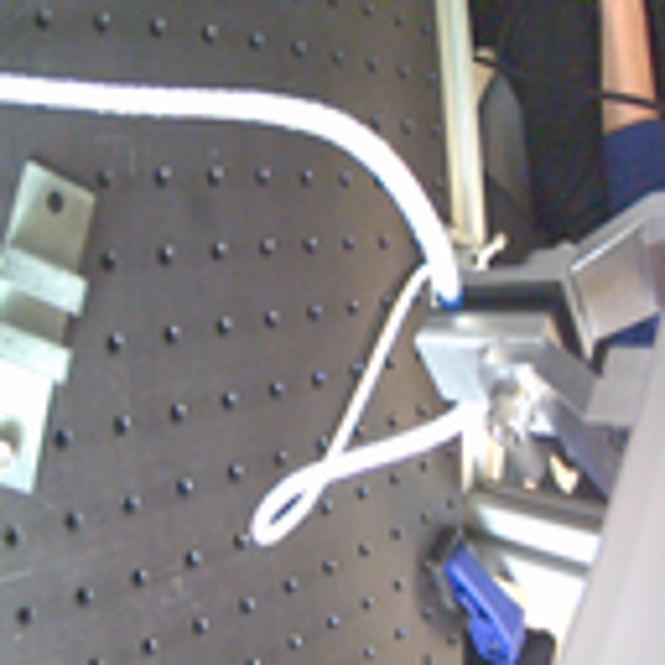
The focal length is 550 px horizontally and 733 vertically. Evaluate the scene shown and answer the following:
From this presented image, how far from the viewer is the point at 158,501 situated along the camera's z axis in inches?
8.74

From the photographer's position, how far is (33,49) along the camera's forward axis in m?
0.185

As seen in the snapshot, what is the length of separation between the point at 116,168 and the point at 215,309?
63 millimetres

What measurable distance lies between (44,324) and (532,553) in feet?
0.995

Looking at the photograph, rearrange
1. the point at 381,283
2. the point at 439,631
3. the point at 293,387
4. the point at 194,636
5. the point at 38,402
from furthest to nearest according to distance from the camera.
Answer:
the point at 439,631, the point at 381,283, the point at 293,387, the point at 194,636, the point at 38,402

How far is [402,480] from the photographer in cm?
31.6

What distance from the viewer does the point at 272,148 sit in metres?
0.256

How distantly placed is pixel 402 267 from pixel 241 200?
107 millimetres

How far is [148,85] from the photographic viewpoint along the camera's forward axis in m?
0.215

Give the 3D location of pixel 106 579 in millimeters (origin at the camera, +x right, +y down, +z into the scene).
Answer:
(-91, 75, 207)

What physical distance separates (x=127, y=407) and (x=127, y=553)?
1.81 inches

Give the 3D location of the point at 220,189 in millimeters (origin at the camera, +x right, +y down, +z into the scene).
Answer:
(-48, -49, 239)

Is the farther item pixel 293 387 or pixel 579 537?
pixel 579 537

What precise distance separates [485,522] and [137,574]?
0.752ft

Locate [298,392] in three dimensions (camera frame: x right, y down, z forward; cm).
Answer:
(-1.5, 2.0, 26.8)

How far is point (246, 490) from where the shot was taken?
0.250 meters

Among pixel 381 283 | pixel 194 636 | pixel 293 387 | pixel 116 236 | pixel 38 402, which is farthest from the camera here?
pixel 381 283

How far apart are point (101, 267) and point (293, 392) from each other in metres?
0.103

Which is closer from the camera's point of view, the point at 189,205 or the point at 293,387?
the point at 189,205

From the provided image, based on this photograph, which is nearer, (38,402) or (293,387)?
(38,402)

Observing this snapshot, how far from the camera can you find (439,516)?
13.32 inches

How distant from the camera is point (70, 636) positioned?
0.197 metres

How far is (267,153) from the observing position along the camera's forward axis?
0.254 metres
